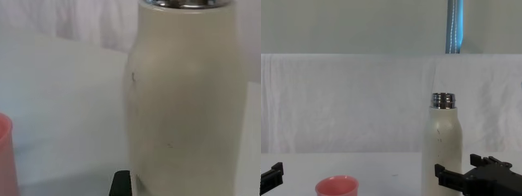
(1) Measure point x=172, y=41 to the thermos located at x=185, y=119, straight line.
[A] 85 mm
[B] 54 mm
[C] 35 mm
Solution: [C]
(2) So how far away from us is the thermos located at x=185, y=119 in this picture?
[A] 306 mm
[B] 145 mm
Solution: [B]
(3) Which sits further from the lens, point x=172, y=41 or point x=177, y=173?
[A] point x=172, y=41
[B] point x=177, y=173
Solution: [B]
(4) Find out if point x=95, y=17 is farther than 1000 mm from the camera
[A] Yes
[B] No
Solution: [B]
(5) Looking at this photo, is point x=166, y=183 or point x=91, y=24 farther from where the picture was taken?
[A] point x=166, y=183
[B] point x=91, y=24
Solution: [B]
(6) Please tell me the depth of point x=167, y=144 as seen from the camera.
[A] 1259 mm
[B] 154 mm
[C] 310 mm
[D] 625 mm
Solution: [B]
